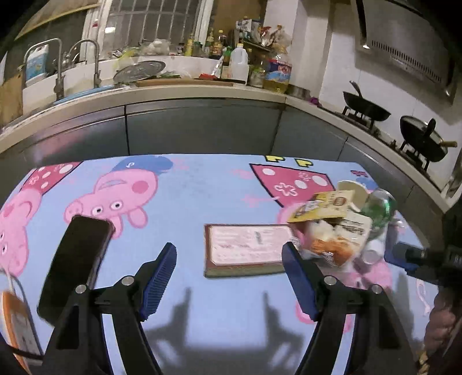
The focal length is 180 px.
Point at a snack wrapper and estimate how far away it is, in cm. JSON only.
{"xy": [326, 236], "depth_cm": 18.4}
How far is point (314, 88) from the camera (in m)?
0.992
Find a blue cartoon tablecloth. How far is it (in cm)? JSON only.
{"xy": [202, 187], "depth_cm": 29.9}
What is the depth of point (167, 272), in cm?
9.5
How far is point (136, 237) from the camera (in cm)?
20.4
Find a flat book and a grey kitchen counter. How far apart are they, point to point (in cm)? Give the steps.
Flat book: at (245, 248), depth ≈ 19.3 cm
Grey kitchen counter: at (173, 95), depth ≈ 48.8 cm
Difference across the image ≈ 43.8 cm
Depth difference = 48.8 − 19.3 = 29.5 cm
Straight-line distance = √(difference across the image² + depth difference²) = √(43.8² + 29.5²) = 52.8 cm
